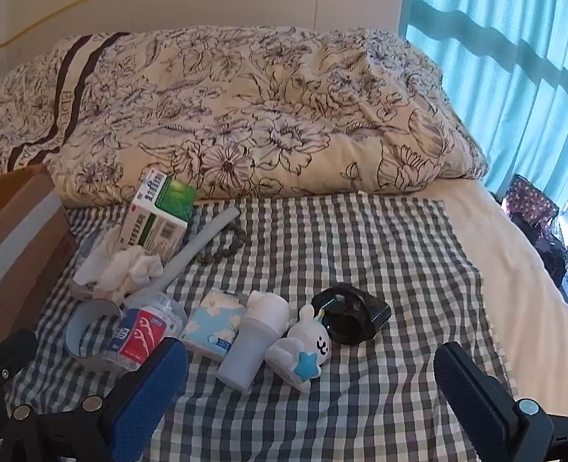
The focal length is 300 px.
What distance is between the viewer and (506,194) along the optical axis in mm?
1443

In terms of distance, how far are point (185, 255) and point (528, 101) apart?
1700 mm

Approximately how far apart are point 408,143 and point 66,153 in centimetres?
69.8

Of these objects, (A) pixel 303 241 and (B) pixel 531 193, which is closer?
(A) pixel 303 241

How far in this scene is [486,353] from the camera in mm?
245

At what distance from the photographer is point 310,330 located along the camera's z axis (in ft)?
0.841

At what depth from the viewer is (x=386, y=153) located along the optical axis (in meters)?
0.440

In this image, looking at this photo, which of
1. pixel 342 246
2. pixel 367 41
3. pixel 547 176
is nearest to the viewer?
pixel 342 246

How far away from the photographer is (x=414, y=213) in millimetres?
429

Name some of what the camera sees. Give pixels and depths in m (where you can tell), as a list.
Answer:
- white toy (305, 349): 0.243 m
- medicine box (158, 216): 0.336 m
- bead bracelet (224, 252)

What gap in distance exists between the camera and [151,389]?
0.246 ft

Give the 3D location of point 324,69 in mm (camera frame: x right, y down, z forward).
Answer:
(78, -339, 554)

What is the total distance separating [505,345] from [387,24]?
47.30 inches

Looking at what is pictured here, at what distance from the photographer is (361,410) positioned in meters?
0.217

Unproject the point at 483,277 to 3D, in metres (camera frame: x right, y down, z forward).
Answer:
(0.271, 0.058, 0.335)

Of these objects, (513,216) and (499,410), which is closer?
(499,410)

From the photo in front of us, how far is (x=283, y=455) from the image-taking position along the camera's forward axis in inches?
7.51

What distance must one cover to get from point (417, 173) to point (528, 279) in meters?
0.246
